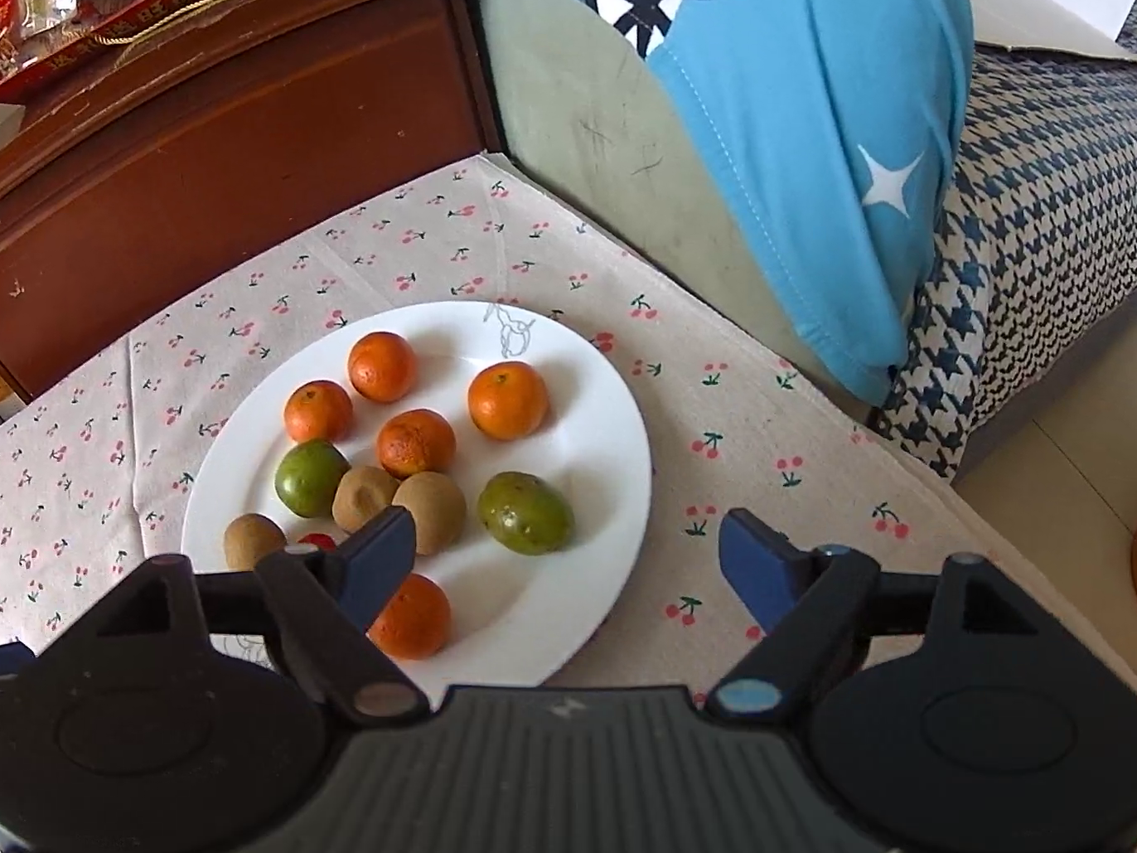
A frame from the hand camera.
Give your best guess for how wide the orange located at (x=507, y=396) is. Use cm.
Probably around 3.1cm.

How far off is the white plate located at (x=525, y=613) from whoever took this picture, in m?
Approximately 0.195m.

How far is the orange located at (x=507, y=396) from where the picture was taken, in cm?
I'd say 23.7cm.

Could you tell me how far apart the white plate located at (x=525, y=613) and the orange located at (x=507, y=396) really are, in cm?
I'd say 8.3cm.

